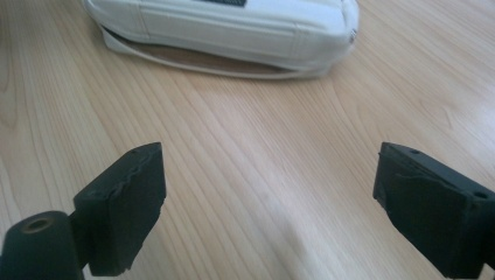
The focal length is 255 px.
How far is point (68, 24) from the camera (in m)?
0.239
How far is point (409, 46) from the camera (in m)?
0.243
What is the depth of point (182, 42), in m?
0.202
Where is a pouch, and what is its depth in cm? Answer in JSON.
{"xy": [234, 27], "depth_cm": 18.2}
